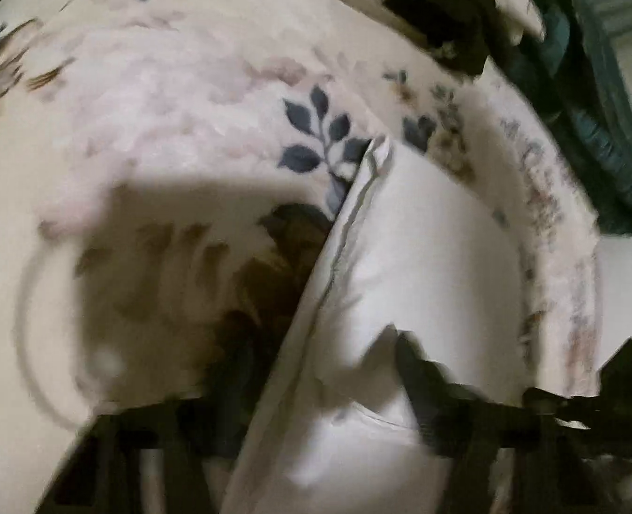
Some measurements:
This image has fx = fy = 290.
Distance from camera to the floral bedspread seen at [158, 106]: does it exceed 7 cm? Yes.
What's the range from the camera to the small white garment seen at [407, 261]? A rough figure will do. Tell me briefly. Close to 16 cm.
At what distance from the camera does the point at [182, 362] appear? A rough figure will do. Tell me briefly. Roughly 11 cm.
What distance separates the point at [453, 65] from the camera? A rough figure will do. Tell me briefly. 25 cm or so.
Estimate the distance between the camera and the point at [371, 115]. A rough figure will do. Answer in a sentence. I'd say 18 cm.
